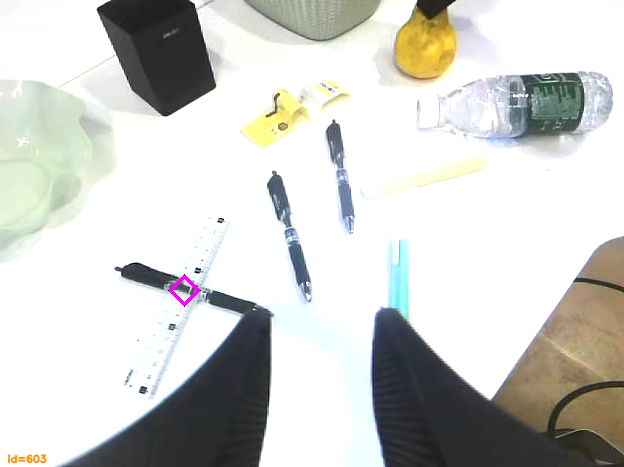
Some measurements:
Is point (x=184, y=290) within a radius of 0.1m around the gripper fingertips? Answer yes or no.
no
